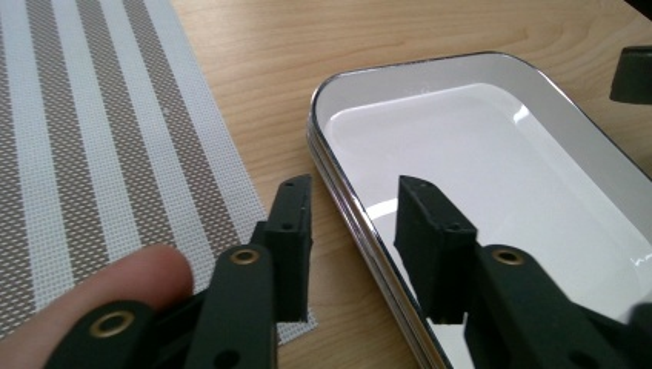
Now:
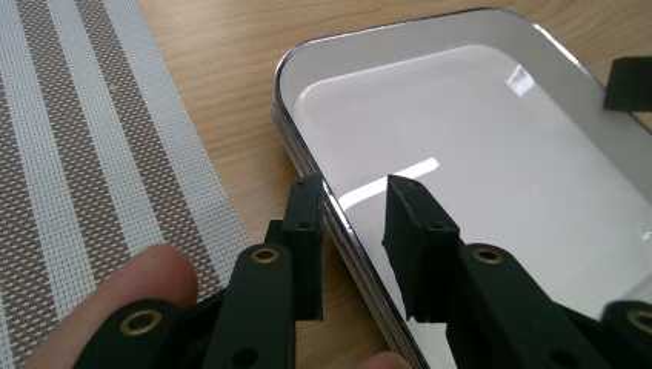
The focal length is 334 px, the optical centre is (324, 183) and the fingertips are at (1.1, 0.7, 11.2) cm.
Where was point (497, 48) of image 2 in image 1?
[501, 87]
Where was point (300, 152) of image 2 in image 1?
[335, 174]
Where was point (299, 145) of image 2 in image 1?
[334, 167]
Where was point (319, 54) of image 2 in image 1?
[349, 85]
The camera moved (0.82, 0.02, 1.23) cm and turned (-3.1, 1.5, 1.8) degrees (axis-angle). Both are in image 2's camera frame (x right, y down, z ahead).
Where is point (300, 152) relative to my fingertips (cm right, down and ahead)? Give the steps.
Same point in image 1: (335, 174)
Lens distortion: small
Corrected for the turn = (335, 174) rotated by (3.1, -1.5, -1.8) degrees = (326, 156)
Shift in x = 326 - 300 = 26 px
Pixels from centre = 326 - 324 = 2 px
Depth = (focal length * move right - pixels from centre * move ahead) / shift = (334 * 0.82 - 2 * 1.23) / 26 = (273.88 - 2.46) / 26 = 271.42 / 26 = 10.4 cm
Right of the camera = (x - centre x) * depth / focal length = (300 - 324) * 10.4 / 334 = -0.7 cm
Down from the camera = (y - centre y) * depth / focal length = (152 - 183) * 10.4 / 334 = -1.0 cm
Offset = (right, down, depth) - fingertips = (-0.7, -1.0, 10.4) - (1.1, 0.7, 11.2) = (-1.8, -1.7, -0.8) cm
Would the fingertips close on that exact spot? maybe
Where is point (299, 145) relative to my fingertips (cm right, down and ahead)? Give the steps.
Same point in image 1: (334, 167)
Lens distortion: small
Corrected for the turn = (334, 167) rotated by (3.1, -1.5, -1.8) degrees = (324, 149)
Shift in x = 324 - 299 = 25 px
Pixels from centre = 324 - 324 = 0 px
Depth = (focal length * move right - pixels from centre * move ahead) / shift = (334 * 0.82 - 0 * 1.23) / 25 = (273.88 - 0) / 25 = 273.88 / 25 = 11.0 cm
Right of the camera = (x - centre x) * depth / focal length = (299 - 324) * 11.0 / 334 = -0.8 cm
Down from the camera = (y - centre y) * depth / focal length = (145 - 183) * 11.0 / 334 = -1.3 cm
Offset = (right, down, depth) - fingertips = (-0.8, -1.3, 11.0) - (1.1, 0.7, 11.2) = (-1.9, -2.0, -0.2) cm
Would the fingertips close on that exact spot? no
